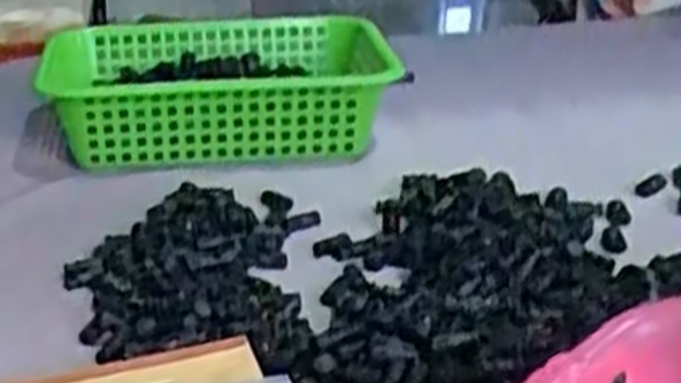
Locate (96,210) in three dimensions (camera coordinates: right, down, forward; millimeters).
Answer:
(-184, 14, 850)

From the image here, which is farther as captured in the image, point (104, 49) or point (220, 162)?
point (104, 49)

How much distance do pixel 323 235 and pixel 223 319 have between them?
0.522 feet

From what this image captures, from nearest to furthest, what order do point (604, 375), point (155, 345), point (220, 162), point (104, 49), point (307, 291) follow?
point (604, 375) < point (155, 345) < point (307, 291) < point (220, 162) < point (104, 49)

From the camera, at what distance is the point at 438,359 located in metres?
0.620

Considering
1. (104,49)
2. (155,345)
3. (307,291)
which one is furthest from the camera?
(104,49)

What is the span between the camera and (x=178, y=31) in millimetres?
1061

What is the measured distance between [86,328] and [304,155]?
318mm

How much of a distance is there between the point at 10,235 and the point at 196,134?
172 mm

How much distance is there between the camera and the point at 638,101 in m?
1.102

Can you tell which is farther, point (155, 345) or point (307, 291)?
point (307, 291)

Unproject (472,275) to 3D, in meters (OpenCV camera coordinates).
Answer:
(0.078, 0.050, 0.696)

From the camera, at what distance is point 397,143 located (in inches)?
40.20

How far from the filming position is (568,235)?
0.785 metres

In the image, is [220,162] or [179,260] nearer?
[179,260]

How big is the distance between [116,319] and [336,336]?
14.2 cm

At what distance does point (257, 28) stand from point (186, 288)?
418 millimetres

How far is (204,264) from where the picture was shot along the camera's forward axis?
2.456ft

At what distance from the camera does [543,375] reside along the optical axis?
0.399 m

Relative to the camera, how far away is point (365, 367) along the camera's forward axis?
62.0 centimetres

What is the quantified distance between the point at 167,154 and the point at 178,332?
30.1 centimetres

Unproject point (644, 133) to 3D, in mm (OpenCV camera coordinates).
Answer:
(262, -49, 1039)

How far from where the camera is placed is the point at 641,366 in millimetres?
413
